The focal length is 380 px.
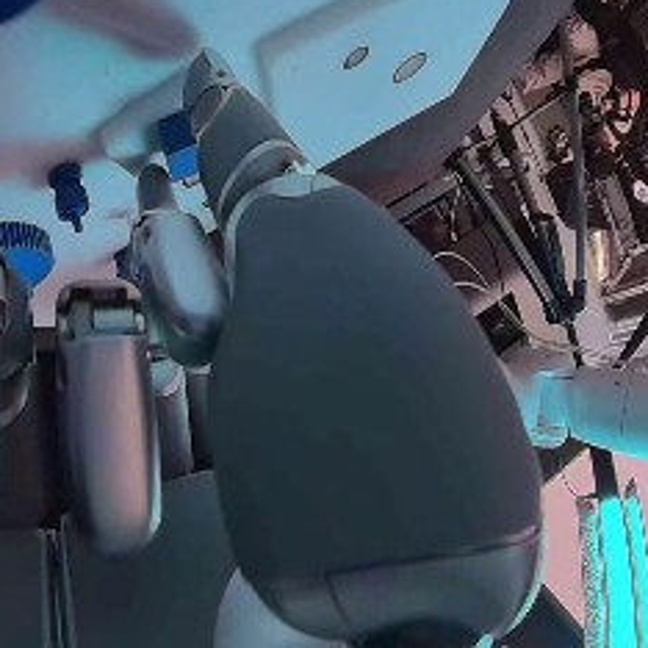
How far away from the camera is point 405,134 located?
34.4cm

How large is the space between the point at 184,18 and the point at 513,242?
733mm

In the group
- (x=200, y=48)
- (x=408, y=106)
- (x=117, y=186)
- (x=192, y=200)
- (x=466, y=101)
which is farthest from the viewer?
(x=466, y=101)

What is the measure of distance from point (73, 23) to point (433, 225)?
5.416 ft

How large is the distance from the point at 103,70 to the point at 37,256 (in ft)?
0.29

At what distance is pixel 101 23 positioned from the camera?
73 millimetres

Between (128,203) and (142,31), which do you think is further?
(128,203)

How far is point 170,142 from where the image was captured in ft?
0.38

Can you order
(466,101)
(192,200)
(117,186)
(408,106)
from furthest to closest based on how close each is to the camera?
(466,101) > (408,106) > (192,200) > (117,186)

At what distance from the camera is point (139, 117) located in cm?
11.0

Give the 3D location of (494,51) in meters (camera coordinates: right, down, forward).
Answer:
(0.150, -0.173, 0.262)

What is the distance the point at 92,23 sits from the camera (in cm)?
7.1

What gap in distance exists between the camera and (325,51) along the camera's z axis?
5.19 inches

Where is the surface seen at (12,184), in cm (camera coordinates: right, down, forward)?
(-11.6, -3.9, 10.2)

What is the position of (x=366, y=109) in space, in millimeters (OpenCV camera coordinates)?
(29, -102, 210)

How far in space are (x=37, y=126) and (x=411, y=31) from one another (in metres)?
0.16

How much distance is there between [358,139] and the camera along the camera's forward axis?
268 millimetres

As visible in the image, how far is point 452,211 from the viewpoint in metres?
1.51

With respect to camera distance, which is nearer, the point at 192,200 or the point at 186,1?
the point at 186,1

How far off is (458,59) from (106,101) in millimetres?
219

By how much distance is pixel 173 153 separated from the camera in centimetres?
11.7

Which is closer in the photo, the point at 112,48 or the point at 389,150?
the point at 112,48

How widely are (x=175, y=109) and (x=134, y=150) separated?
22 millimetres
